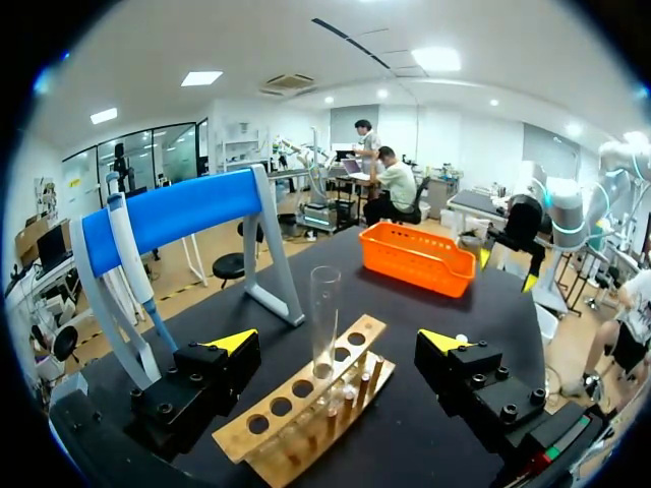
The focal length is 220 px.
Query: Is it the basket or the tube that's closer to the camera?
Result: The tube.
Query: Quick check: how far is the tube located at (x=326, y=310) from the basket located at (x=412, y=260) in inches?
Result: 14.2in
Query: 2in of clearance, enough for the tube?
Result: Yes
